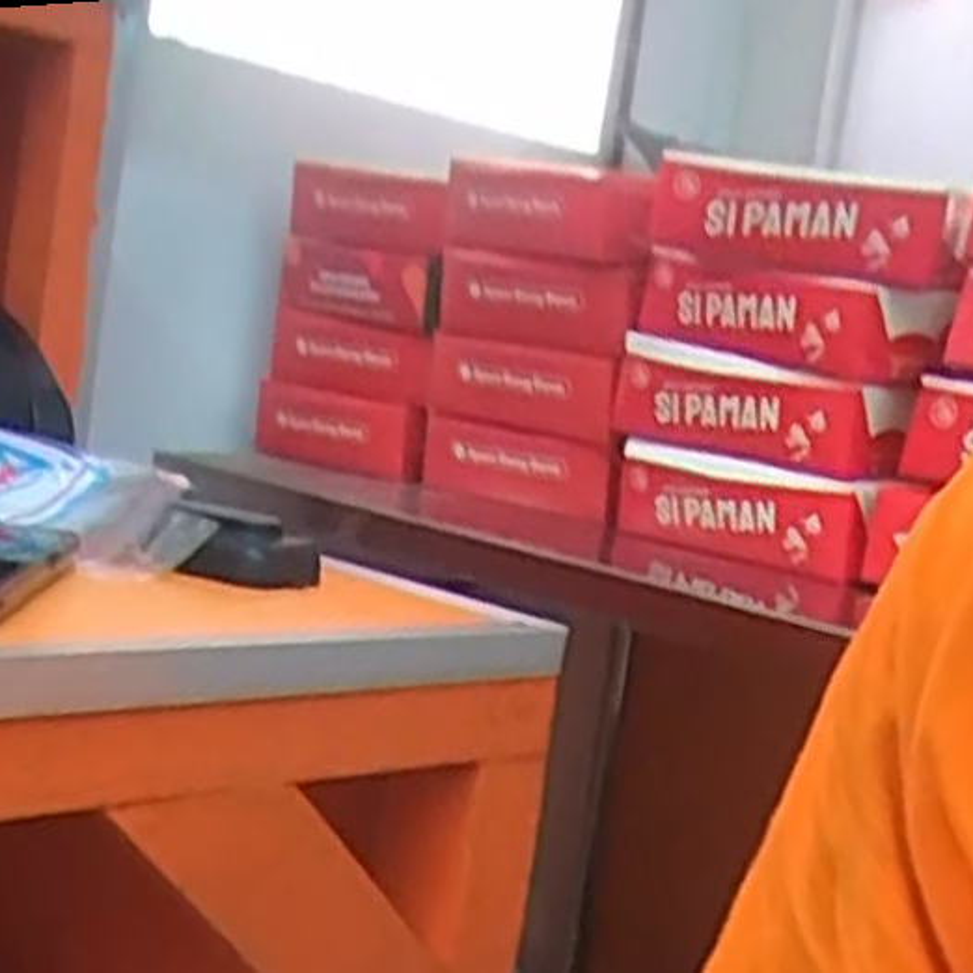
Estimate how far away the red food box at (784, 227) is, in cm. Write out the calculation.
Edge pixels: (652, 200), (957, 245)
Actual span ≈ 20.8 cm
Span in pixels = √((957 - 652)² + (245 - 200)²) = 308 px
Focal length ≈ 1430 px
Distance from the camera = focal length · actual span / span in pixels = 1430 · 20.8 / 308 = 96.6 cm
